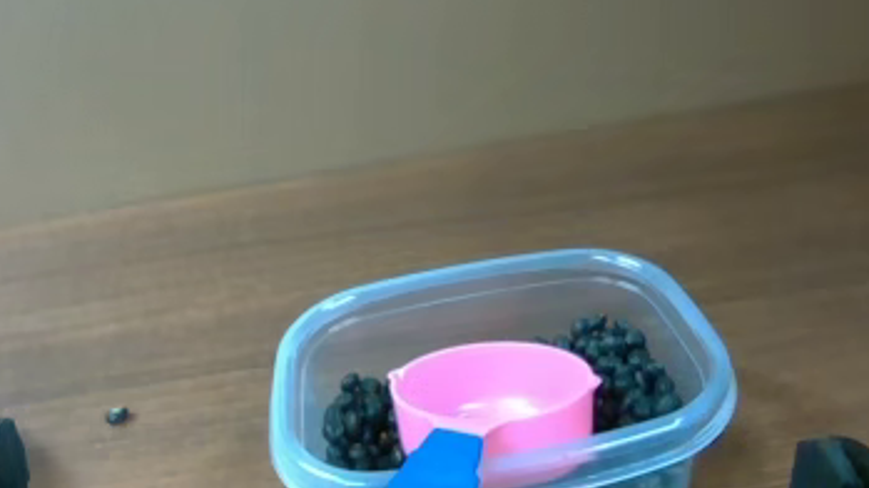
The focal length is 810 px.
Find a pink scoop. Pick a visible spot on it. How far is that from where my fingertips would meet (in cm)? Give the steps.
Where the fingertips would meet: pixel (418, 474), depth: about 9.5 cm
Pink scoop: pixel (504, 392), depth: about 30.4 cm
Forward = object depth - fingertip depth = 30.4 - 9.5 = 20.9 cm
Right of the fingertips: about 3.2 cm
Down from the fingertips: about 4.6 cm
Distance = sqrt(forward^2 + right^2 + down^2) = sqrt(20.9^2 + 3.2^2 + 4.6^2) = 21.6 cm
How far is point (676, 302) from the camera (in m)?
0.31
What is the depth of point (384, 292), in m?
0.34
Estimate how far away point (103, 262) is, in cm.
54.9
